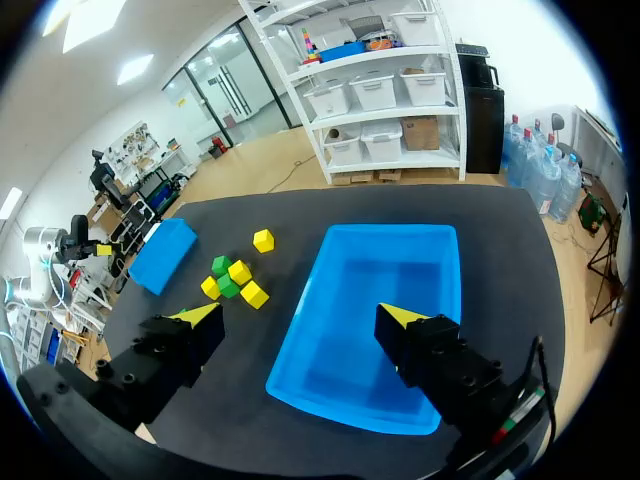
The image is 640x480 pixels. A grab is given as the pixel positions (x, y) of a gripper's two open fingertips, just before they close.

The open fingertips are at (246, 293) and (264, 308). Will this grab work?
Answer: Yes

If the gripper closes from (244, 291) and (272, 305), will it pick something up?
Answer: Yes

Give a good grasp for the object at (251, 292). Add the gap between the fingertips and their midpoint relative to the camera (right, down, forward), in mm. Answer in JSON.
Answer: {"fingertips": [[247, 307], [267, 286]], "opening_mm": 51, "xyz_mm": [-84, 108, 339]}

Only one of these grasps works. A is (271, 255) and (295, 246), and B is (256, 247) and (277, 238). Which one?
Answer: B

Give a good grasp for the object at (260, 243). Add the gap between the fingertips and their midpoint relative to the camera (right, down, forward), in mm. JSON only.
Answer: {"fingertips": [[257, 255], [275, 233]], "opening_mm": 60, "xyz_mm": [-83, 22, 422]}

